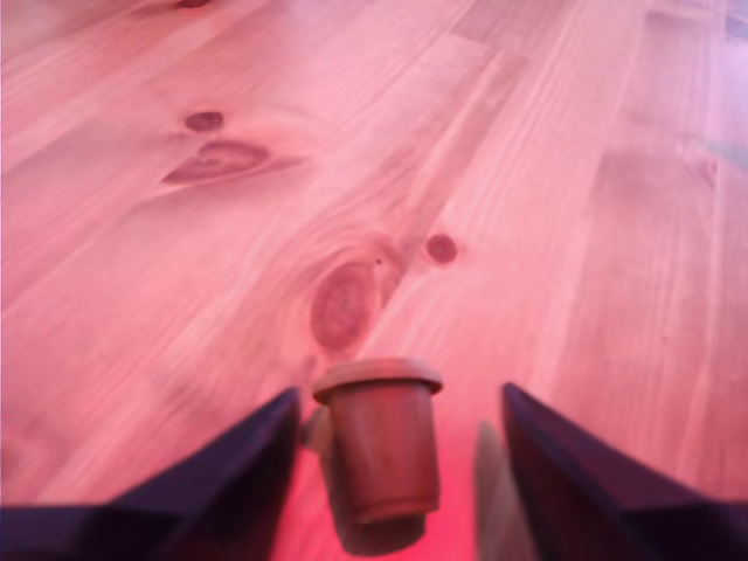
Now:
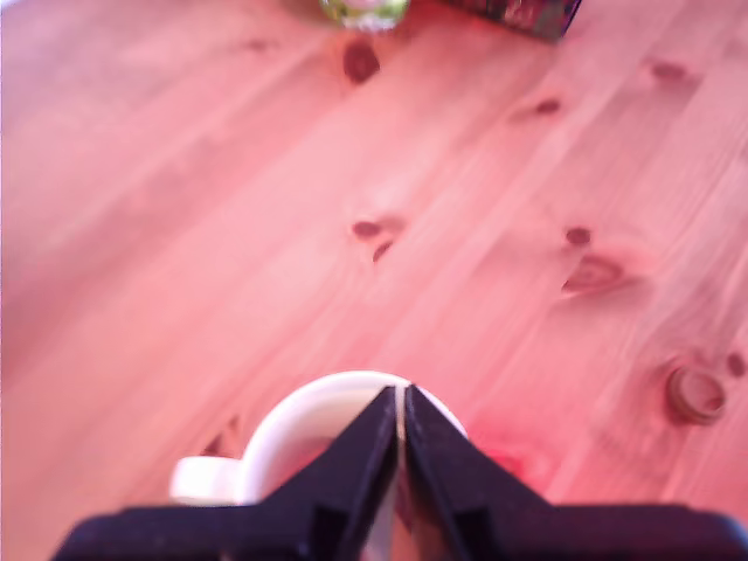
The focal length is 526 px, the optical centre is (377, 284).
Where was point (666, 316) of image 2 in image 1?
[331, 199]
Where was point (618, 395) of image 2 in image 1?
[228, 317]
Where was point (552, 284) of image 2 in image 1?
[144, 178]
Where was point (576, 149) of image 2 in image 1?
[225, 35]
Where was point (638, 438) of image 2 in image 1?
[253, 381]
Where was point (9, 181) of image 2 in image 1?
out of view
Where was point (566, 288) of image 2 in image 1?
[167, 181]
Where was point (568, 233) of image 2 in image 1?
[189, 118]
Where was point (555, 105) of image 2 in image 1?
[203, 1]
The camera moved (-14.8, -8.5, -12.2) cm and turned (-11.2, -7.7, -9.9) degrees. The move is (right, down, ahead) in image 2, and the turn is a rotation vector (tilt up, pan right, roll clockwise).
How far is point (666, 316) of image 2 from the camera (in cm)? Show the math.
In image 1: (331, 199)
Lens distortion: small
Corrected for the turn = (331, 199) rotated by (11.2, 7.7, 9.9) degrees = (426, 88)
Disparity in x = 426 − 666 = -240 px
Pixels from centre = 426 − 377 = 49 px
Depth = (focal length × move right − pixels from centre × move ahead) ÷ disparity = (526 × (-14.8) − 49 × (-12.2)) ÷ (-240) = (-7784.8 − (-597.8)) ÷ (-240) = -7187 ÷ (-240) = 29.9 cm
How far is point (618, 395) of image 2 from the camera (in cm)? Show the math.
In image 1: (228, 317)
Lens distortion: small
Corrected for the turn = (228, 317) rotated by (11.2, 7.7, 9.9) degrees = (306, 195)
Disparity in x = 306 − 618 = -312 px
Pixels from centre = 306 − 377 = -71 px
Depth = (focal length × move right − pixels from centre × move ahead) ÷ disparity = (526 × (-14.8) − (-71) × (-12.2)) ÷ (-312) = (-7784.8 − 866.2) ÷ (-312) = -8651 ÷ (-312) = 27.7 cm
